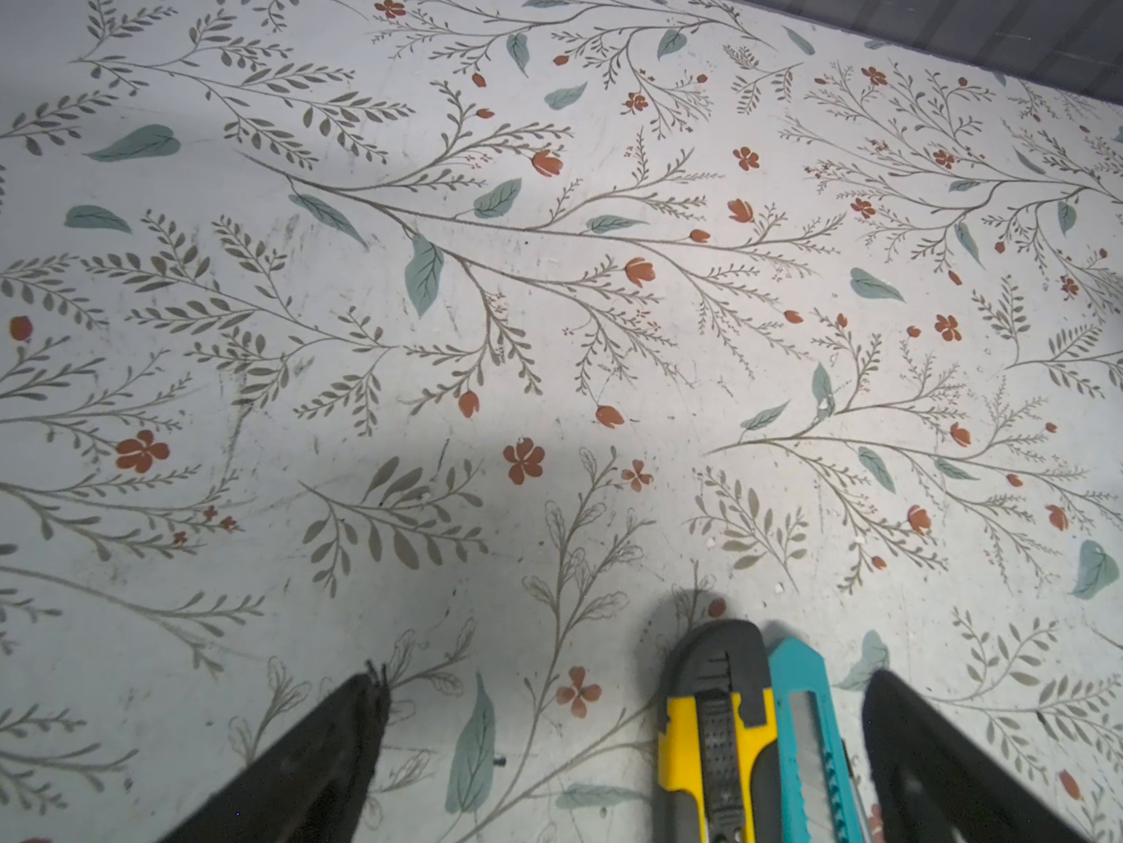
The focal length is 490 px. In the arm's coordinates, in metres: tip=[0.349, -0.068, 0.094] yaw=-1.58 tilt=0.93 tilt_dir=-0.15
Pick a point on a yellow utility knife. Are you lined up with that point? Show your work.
Yellow utility knife: pixel (714, 739)
Going straight down, the gripper lands at: (572, 692)
Error right in the picture ≈ 0.043 m
Error up in the picture ≈ -0.013 m
Picture right, in the arm's axes = (cos(yaw), sin(yaw)) = (cos(-1.58), sin(-1.58)) = (-0.009, -1.000)
Picture up, in the arm's axes = (-sin(yaw), cos(yaw)) = (1.000, -0.009)
Move = error right × picture right + error up × picture up = 0.043 × (-0.009, -1.000) + (-0.013) × (1.000, -0.009) = (-0.013, -0.043) m
Target = tip + move = (0.349, -0.068) + (-0.013, -0.043) = (0.336, -0.111) m
Length of the move = √((-0.013)² + (-0.043)²) = 0.045 m
Lined up (within 0.02 m)? 0.045 ≥ 0.02, so no
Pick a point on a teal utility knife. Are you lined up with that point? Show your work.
Teal utility knife: pixel (809, 739)
Going straight down, the gripper lands at: (572, 692)
Error right in the picture ≈ 0.084 m
Error up in the picture ≈ -0.015 m
Picture right, in the arm's axes = (cos(yaw), sin(yaw)) = (cos(-1.58), sin(-1.58)) = (-0.009, -1.000)
Picture up, in the arm's axes = (-sin(yaw), cos(yaw)) = (1.000, -0.009)
Move = error right × picture right + error up × picture up = 0.084 × (-0.009, -1.000) + (-0.015) × (1.000, -0.009) = (-0.016, -0.084) m
Target = tip + move = (0.349, -0.068) + (-0.016, -0.084) = (0.333, -0.152) m
Length of the move = √((-0.016)² + (-0.084)²) = 0.086 m
Lined up (within 0.02 m)? 0.086 ≥ 0.02, so no
